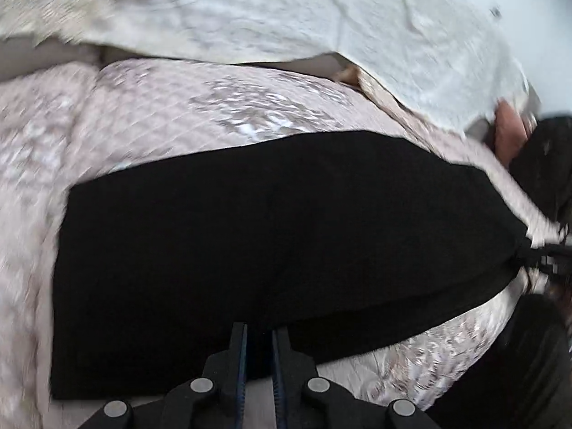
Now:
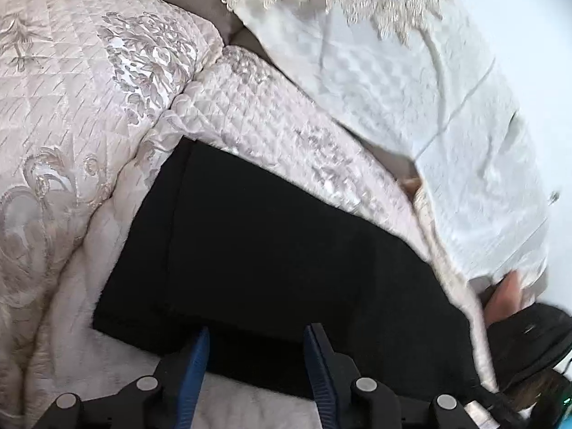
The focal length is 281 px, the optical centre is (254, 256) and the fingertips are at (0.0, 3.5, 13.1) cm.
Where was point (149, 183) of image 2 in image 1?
[55, 252]
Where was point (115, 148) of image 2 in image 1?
[25, 236]
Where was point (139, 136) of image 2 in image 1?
[43, 210]
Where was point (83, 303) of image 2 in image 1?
[47, 385]
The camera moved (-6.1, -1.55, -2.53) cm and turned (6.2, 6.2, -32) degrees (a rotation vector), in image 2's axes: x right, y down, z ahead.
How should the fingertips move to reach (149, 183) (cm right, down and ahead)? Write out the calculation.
Match in image 1: (55, 252)
Lens distortion: too large to triangulate
Depth by eye ≈ 16.4 cm
Right of the camera ≈ -6.6 cm
Down from the camera ≈ -4.6 cm
From the fingertips = (right, down, depth) - fingertips = (-6.6, -4.6, 16.4) - (0.0, 3.5, 13.1) = (-6.6, -8.1, 3.3) cm
Between the fingers? no
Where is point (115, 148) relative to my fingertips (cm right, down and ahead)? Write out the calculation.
Match in image 1: (25, 236)
Lens distortion: too large to triangulate
Depth by eye ≈ 17.1 cm
Right of the camera ≈ -9.8 cm
Down from the camera ≈ -7.6 cm
From the fingertips = (right, down, depth) - fingertips = (-9.8, -7.6, 17.1) - (0.0, 3.5, 13.1) = (-9.8, -11.1, 4.0) cm
Between the fingers? no
